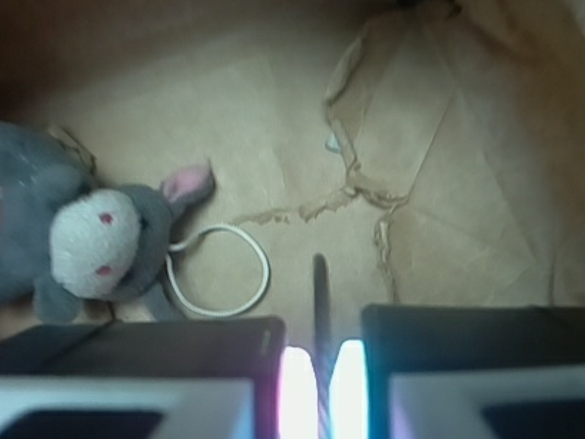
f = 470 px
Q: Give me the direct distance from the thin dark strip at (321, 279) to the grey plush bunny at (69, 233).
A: 0.089 m.
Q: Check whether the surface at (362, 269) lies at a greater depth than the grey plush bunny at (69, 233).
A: Yes.
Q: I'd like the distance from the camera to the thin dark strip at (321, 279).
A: 0.180 m.
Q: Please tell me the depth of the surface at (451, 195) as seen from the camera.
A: 0.183 m.
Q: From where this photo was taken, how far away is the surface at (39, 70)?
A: 0.176 m.
